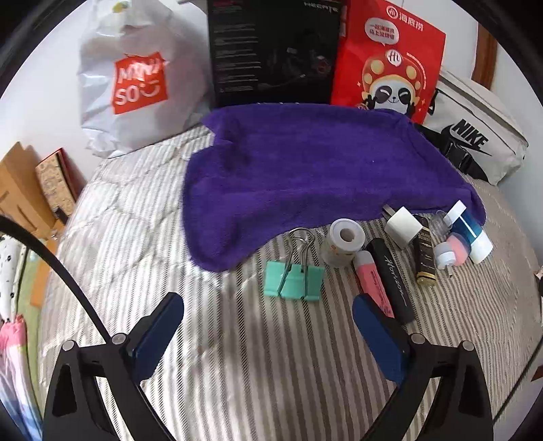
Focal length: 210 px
(1) What's the distance to the point at x=418, y=358 from the camera position? Answer in centimeters. Format: JSON
Solution: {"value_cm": 5.1}
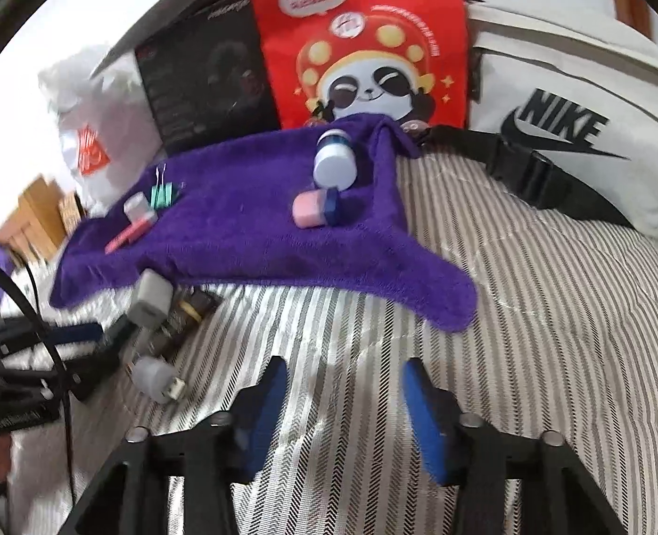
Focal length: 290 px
(2) What's the distance to the point at x=159, y=340 from the camera position? Answer in centimeters. Format: JSON
Solution: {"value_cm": 15.5}
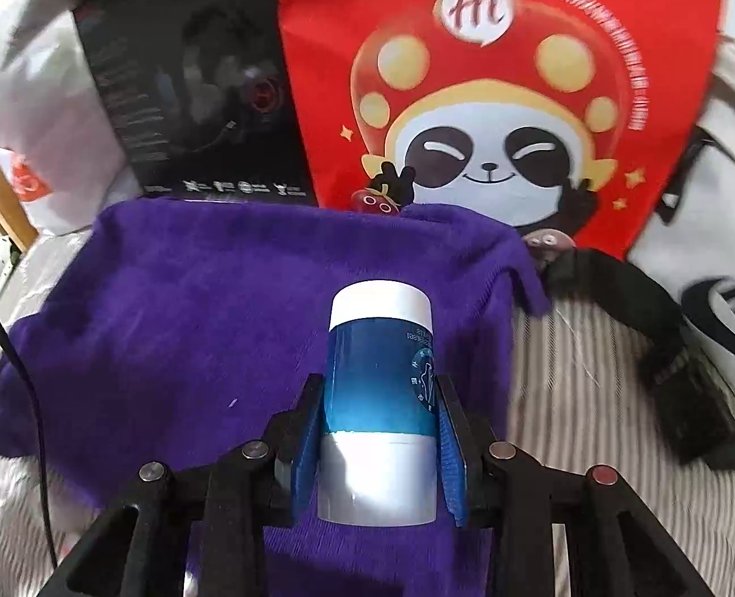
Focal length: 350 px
(3) What's the distance to the point at x=289, y=386 from the camera position? Answer in centimeters. Format: JSON
Solution: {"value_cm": 17.8}
